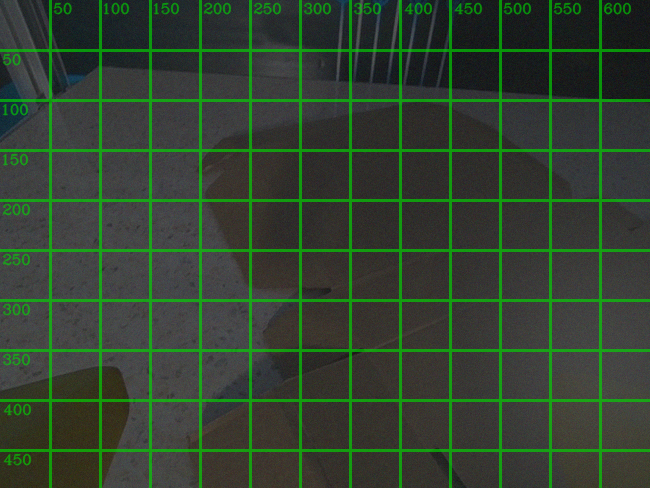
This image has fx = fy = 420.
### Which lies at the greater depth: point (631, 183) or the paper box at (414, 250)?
Point (631, 183)

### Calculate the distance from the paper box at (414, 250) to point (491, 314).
5.5cm

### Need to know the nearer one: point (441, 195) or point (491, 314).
Point (491, 314)

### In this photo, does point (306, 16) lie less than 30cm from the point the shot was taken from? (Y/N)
N

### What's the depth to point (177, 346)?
19.8cm

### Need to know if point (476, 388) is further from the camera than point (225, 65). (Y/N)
N

